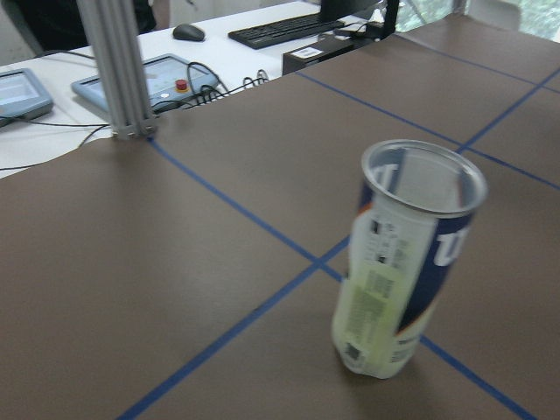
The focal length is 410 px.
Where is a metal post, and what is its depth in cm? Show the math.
Location: (108, 19)
Opposite edges: (99, 71), (141, 61)
Span in pixels = sqrt((141 - 99)**2 + (71 - 61)**2) = 43 px
Real span ~ 6.4 cm
Depth = focal length * real span / span in pixels = 410 * 6.4 / 43 = 61.0 cm
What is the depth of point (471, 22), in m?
1.503
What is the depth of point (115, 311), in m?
0.407
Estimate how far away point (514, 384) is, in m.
0.371
